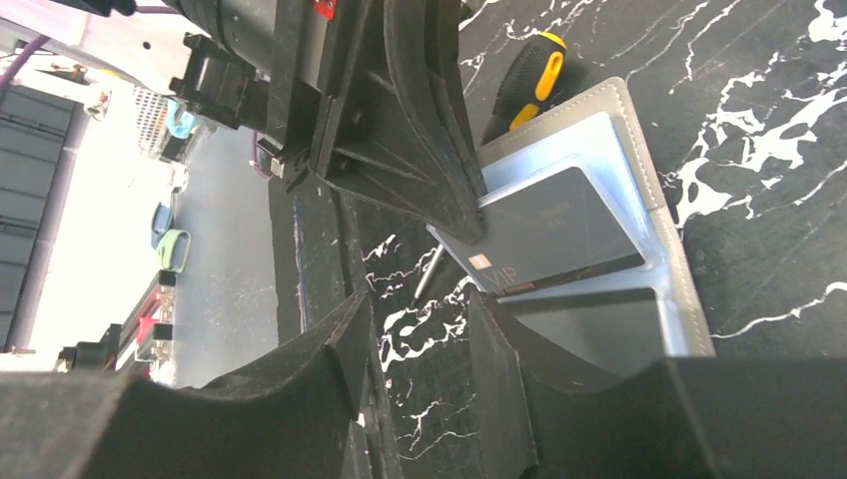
[request] Need to move the gripper toward the yellow-black handle — which way sideways should it go?
Options: left | right
[reply] right
[request] Toward which side of the photo does the grey card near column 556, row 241 have to be moved to sit in line with the gripper?
Options: left | right
[reply] left
[request] Relative to where the grey card is in the frame, is the yellow-black handle up or down?
Options: up | down
[reply] up
